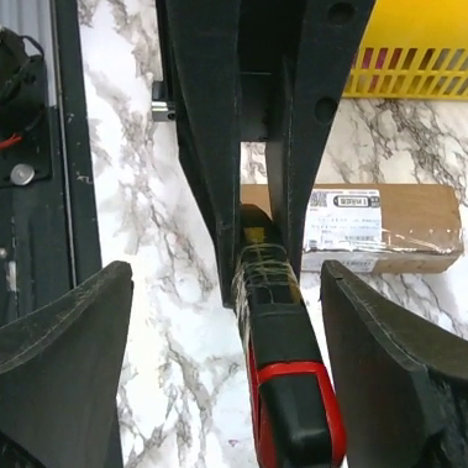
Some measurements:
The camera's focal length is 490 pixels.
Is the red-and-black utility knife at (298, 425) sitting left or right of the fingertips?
right
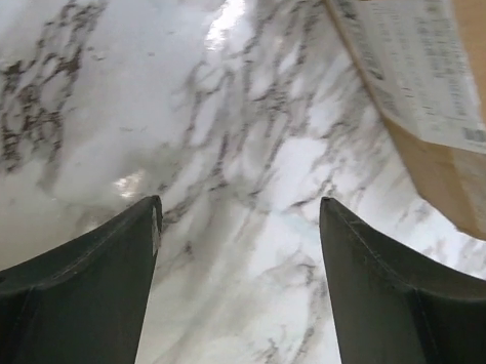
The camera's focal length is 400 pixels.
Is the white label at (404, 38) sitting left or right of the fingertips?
right
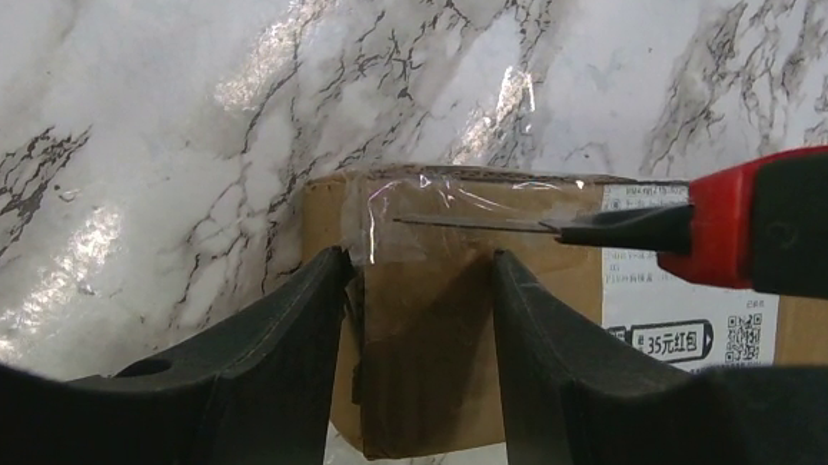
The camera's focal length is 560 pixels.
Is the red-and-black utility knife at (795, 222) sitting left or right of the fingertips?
right
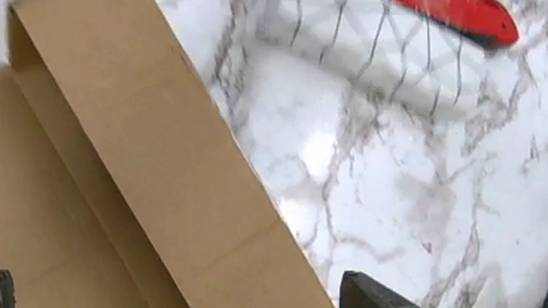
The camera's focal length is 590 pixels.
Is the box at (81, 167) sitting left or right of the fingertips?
left
